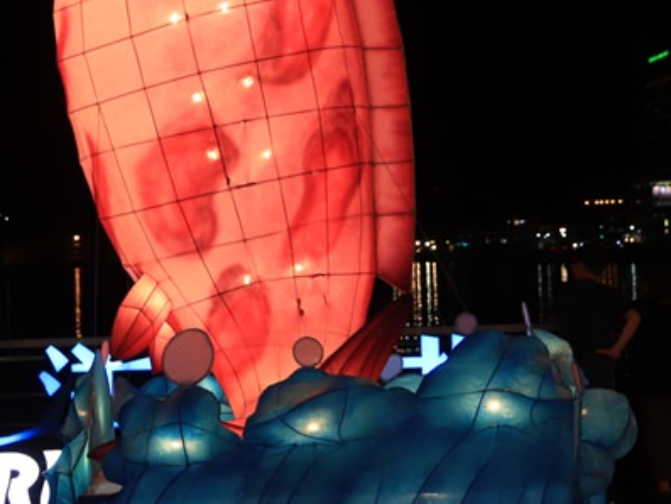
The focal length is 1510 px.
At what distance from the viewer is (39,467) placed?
7998mm

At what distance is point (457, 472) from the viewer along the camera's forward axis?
3.74 metres

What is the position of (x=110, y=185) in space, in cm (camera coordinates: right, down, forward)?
(-72, -21, 483)

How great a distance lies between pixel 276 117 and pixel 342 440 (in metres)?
1.17

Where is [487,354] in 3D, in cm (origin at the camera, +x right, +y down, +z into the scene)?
(39, 26, 388)

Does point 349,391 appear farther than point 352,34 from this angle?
No

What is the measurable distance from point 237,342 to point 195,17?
3.35ft

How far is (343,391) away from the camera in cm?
398

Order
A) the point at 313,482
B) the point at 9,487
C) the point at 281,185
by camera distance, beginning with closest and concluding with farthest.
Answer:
1. the point at 313,482
2. the point at 281,185
3. the point at 9,487

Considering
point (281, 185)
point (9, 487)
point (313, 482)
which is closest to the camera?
point (313, 482)

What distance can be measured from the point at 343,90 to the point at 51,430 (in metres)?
3.61

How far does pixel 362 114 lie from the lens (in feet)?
15.6

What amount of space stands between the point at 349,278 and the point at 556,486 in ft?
3.91

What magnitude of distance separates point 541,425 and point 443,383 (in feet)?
0.88

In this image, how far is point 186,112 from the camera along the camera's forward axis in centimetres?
466

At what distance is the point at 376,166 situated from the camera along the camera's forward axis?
4.81 m

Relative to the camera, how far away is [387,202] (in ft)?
15.9

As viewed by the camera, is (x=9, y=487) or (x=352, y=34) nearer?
(x=352, y=34)

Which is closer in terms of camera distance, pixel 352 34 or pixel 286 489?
pixel 286 489

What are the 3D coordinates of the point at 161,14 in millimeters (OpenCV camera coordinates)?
(-541, -737, 4642)

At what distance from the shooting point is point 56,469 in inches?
177

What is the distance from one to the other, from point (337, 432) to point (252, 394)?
32.9 inches

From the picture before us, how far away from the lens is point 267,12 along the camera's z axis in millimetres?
4631
